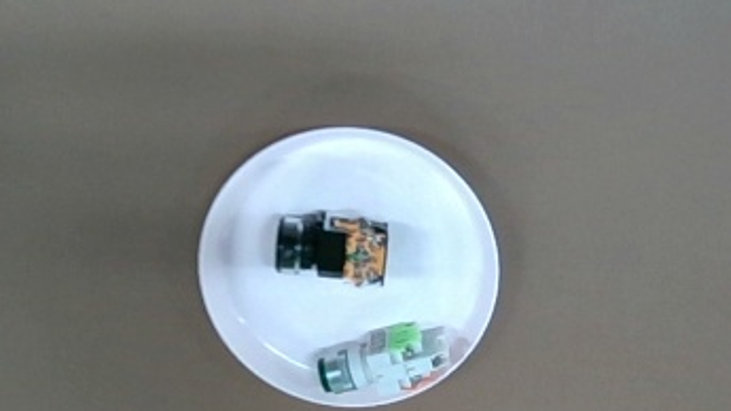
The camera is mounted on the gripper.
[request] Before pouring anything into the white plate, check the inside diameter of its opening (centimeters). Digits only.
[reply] 17.5
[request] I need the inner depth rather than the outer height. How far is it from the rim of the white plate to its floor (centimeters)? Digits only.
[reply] 1.3
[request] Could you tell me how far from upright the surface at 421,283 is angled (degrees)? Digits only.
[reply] 87
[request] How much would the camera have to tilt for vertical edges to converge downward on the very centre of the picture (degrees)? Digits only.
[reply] 17
